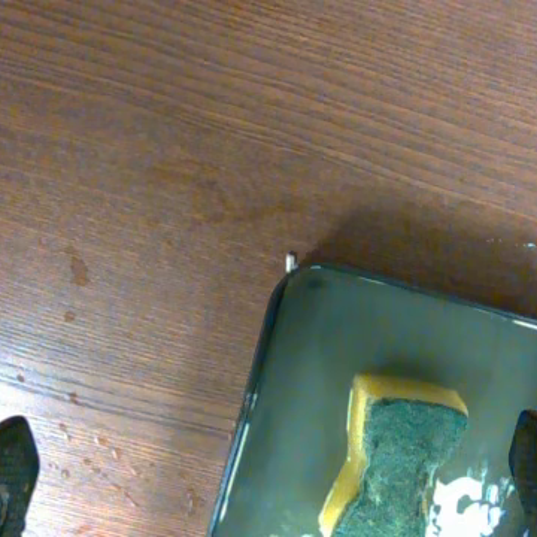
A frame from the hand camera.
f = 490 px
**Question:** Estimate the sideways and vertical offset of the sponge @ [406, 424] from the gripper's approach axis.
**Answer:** 65 mm right, 102 mm down

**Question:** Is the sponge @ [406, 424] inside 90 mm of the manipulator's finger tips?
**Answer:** No

